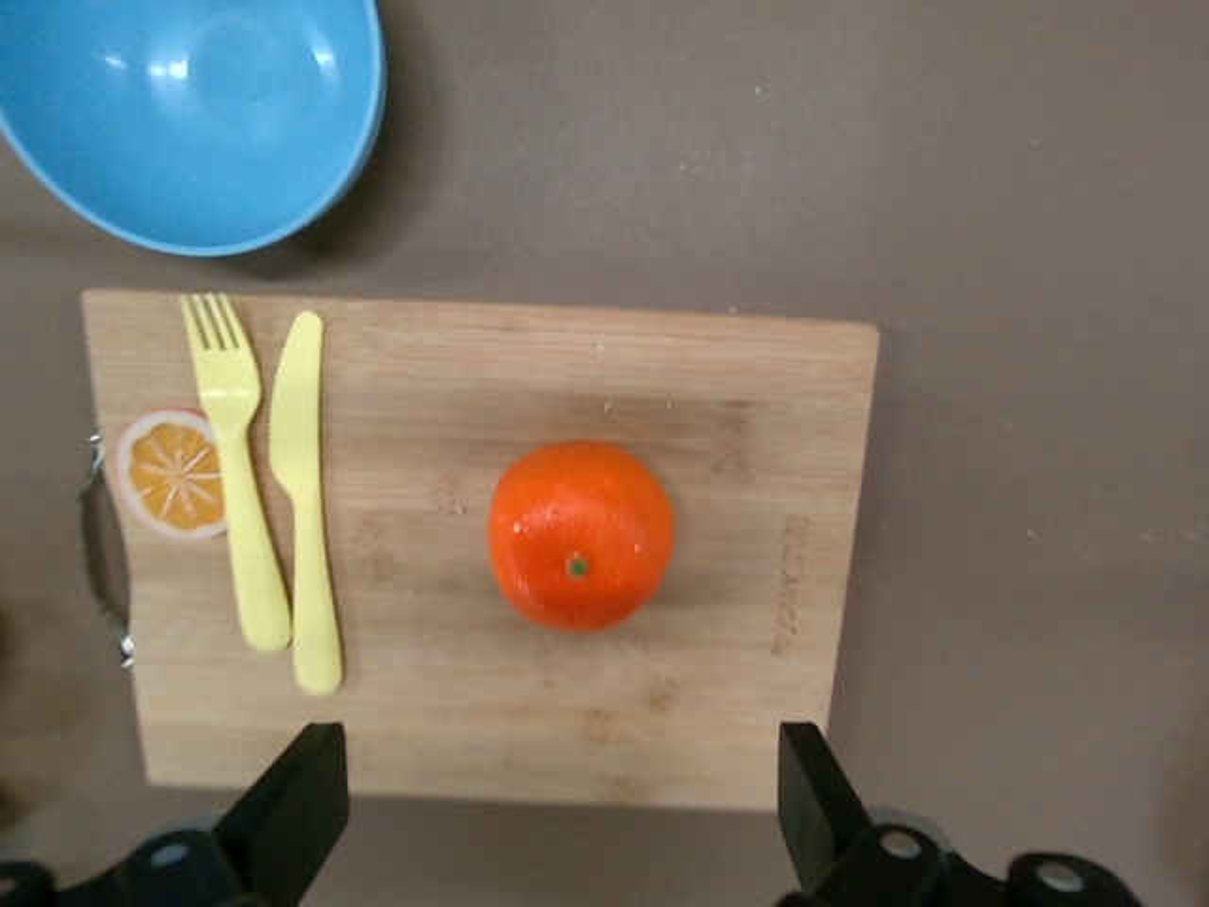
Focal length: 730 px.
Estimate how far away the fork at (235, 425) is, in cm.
32.0
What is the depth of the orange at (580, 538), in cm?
28.2
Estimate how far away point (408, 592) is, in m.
0.33
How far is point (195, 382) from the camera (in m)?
0.31
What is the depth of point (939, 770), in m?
0.37
